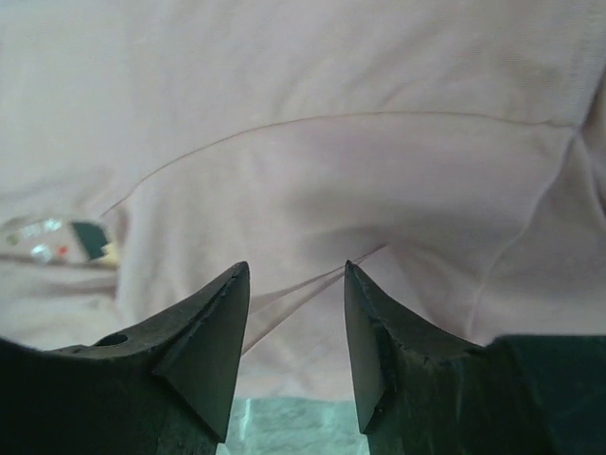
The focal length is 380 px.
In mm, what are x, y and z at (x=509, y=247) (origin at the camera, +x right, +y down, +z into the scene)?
(90, 9, 163)

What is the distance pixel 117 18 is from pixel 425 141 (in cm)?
16.0

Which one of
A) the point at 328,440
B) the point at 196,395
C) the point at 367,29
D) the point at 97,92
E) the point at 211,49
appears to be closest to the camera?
the point at 196,395

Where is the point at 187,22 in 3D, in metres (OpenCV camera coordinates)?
(-0.054, -0.096, 0.176)

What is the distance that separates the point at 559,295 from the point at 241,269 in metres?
0.137

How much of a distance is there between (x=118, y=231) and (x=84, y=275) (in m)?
0.041

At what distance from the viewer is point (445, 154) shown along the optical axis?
0.160 m

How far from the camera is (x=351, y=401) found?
0.213m

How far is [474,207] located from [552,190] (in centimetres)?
3.0

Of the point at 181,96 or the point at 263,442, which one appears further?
the point at 263,442

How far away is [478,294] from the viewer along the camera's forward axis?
173 mm

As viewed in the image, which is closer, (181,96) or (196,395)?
(196,395)

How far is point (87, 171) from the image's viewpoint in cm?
22.1

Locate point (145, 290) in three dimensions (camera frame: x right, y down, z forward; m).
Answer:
(-0.096, 0.038, 0.233)

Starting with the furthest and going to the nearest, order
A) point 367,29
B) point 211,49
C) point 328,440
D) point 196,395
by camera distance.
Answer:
point 328,440, point 211,49, point 367,29, point 196,395

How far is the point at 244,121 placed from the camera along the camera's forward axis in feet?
0.600

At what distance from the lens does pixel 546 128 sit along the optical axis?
146 mm

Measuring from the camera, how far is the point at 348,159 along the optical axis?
17.3cm

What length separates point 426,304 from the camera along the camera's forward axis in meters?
0.183

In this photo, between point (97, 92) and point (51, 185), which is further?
point (51, 185)

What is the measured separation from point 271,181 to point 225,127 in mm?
35

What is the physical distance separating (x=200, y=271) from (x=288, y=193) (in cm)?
7.3

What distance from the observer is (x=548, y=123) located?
14.5cm
